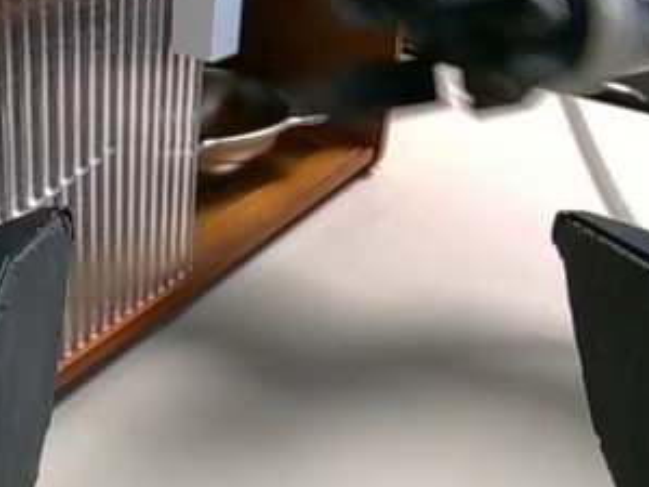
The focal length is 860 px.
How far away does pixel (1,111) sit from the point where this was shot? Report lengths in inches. 10.8 in.
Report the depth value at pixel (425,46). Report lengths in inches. Close to 13.8 in.
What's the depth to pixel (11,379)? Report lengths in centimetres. Depth: 8.2 cm.
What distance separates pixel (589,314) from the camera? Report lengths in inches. It's about 4.2 in away.
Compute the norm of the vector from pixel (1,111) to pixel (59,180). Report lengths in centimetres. 4.2 cm
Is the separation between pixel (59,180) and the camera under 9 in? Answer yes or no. no
